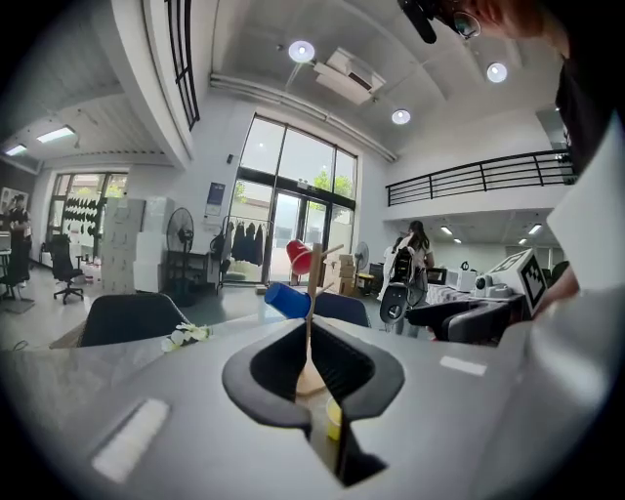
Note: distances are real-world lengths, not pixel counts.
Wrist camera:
Q: How far is it from the spot at pixel (298, 121) over to the spot at pixel (311, 176)? Answer in a sentence.
A: It comes to 1.62 metres.
Q: Okay, the spot at pixel (257, 208) versus the spot at pixel (311, 176): which one's closer to the camera? Answer in a sentence.
A: The spot at pixel (257, 208) is nearer.
Q: Relative to the camera, is the spot at pixel (298, 121) nearer than the spot at pixel (226, 225)? Return a boolean.
A: false
Q: I'd like the distance from the camera to the spot at pixel (282, 260). Tell me briefly.
A: Somewhere near 3.55 metres.
Q: please estimate depth for the spot at pixel (272, 164)
Tell me briefly.
A: Somewhere near 3.34 metres.
Q: Find the distance between the spot at pixel (272, 164) and the spot at pixel (257, 208). Answer in a sentence.
A: They're about 1.21 metres apart.
Q: Would you say the spot at pixel (348, 182) lies more than 3.5 metres from where the camera is? Return a boolean.
A: true
